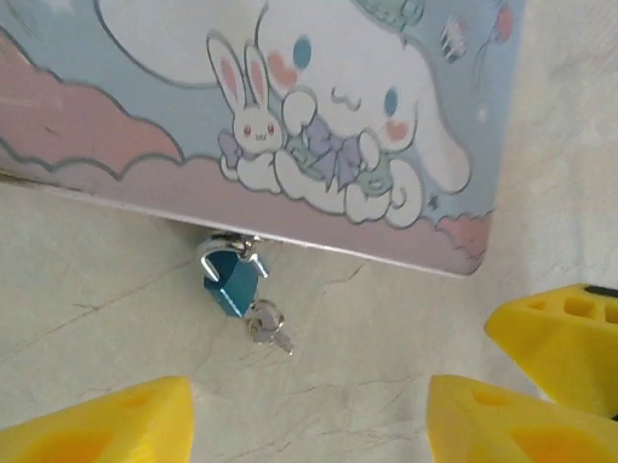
(1) For this photo, is the surface at (x=571, y=43) or the surface at (x=382, y=169) closer to the camera? Use a full sentence.
Solution: Of the surface at (x=571, y=43) and the surface at (x=382, y=169), the camera is closer to the surface at (x=382, y=169).
(2) For this photo, is the surface at (x=21, y=195) or the surface at (x=119, y=424) closer to the camera? Use a full sentence.
Solution: Of the surface at (x=21, y=195) and the surface at (x=119, y=424), the camera is closer to the surface at (x=119, y=424).
(3) how far away is the surface at (x=382, y=169) from the surface at (x=571, y=43)
Round it. Use a full sentence.
Solution: The surface at (x=382, y=169) lies at a distance from the surface at (x=571, y=43) of about 36 cm.
